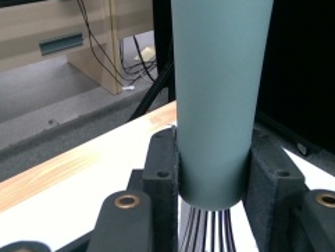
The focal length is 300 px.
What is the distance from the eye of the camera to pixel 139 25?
162.8cm

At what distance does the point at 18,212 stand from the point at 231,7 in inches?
17.05

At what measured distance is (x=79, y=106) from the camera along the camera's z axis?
167.4 centimetres

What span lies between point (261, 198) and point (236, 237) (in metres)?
0.34

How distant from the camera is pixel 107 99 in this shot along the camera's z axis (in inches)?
68.53

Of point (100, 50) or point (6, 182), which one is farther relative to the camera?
point (100, 50)

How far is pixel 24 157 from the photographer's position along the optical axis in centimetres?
135.2

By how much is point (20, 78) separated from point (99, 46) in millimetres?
671

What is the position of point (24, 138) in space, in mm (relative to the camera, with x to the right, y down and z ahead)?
(-679, 61, 1455)

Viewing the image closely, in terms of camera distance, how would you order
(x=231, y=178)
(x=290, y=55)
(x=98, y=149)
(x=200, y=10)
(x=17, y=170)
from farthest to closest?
(x=17, y=170) → (x=290, y=55) → (x=98, y=149) → (x=231, y=178) → (x=200, y=10)

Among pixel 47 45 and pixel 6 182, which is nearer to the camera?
pixel 6 182

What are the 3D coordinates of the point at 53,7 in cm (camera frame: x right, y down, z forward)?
(-48.6, -50.6, 132.5)

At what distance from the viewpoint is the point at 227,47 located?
2.75 inches

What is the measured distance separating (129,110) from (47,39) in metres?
0.53

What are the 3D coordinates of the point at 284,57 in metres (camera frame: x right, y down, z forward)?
(0.323, -0.187, 0.825)

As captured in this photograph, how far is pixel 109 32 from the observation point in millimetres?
1550

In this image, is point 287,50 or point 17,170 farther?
point 17,170

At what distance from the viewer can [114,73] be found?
1.69 meters

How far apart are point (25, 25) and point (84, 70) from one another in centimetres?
65.7

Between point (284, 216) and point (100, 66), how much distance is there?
5.707 ft

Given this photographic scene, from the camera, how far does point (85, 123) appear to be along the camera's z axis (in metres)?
1.56

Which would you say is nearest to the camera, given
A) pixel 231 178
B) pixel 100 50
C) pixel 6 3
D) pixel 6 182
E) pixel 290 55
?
pixel 231 178

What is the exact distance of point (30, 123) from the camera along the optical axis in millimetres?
1545
